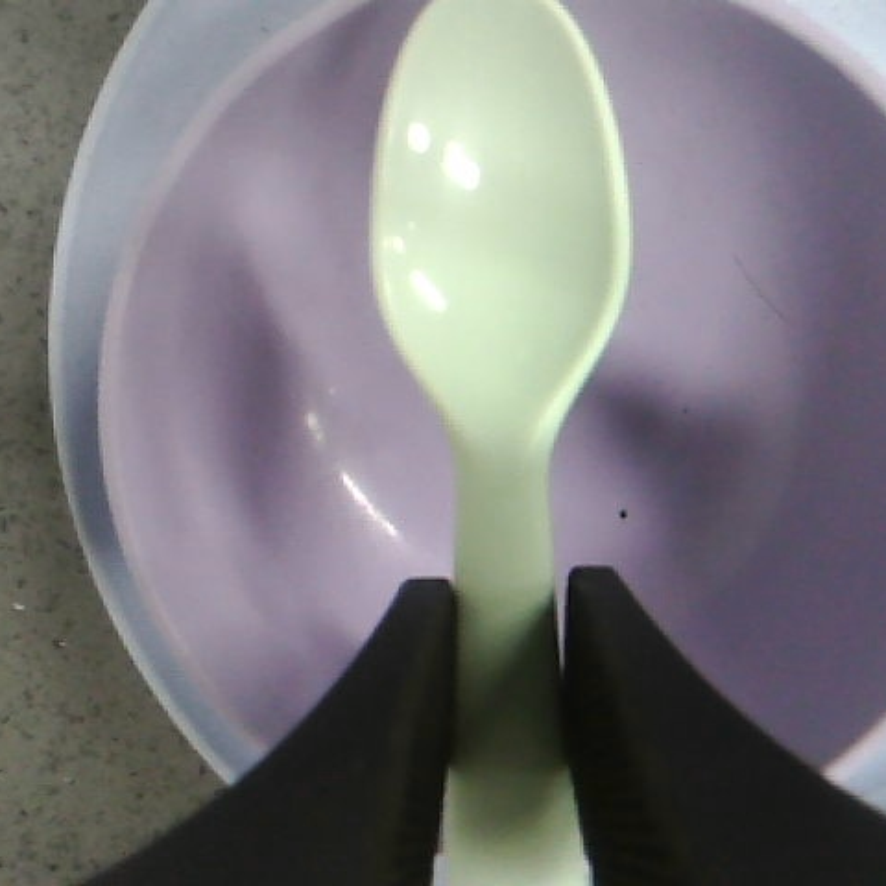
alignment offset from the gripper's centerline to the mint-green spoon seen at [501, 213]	1 millimeter left, 51 millimeters up.
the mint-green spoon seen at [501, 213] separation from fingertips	56 millimeters.
